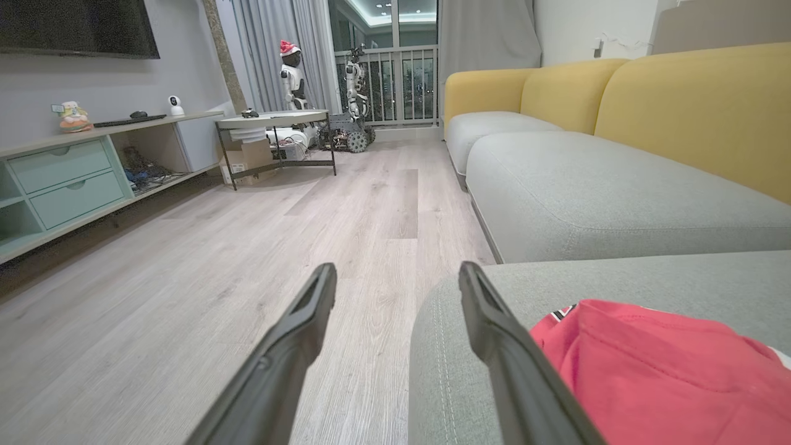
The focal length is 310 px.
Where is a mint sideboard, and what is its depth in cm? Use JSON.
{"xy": [62, 173], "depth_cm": 123.4}
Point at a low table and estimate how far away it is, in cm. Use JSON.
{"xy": [271, 120], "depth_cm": 201.1}
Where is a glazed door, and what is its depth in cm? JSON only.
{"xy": [395, 75], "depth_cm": 365.1}
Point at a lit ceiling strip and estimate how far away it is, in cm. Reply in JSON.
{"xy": [377, 21], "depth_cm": 353.2}
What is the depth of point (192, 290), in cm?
106.2
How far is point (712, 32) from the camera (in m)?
1.194
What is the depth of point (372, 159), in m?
2.737
